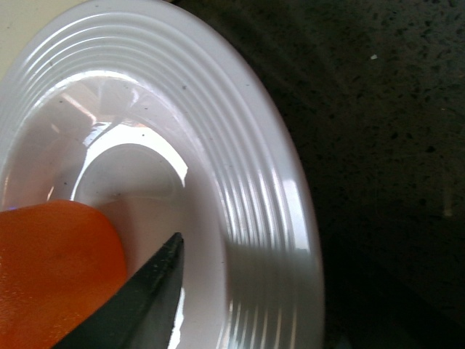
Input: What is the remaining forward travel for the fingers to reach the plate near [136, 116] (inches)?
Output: Approx. 2.0in.
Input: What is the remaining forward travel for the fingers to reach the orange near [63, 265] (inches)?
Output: Approx. 0.2in.
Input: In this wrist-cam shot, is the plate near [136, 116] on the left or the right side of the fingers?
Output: Left.
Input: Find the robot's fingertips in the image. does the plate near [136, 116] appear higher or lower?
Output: Higher.
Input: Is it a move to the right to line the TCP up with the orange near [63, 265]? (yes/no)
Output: No.
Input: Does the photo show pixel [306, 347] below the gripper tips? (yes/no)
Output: Yes.
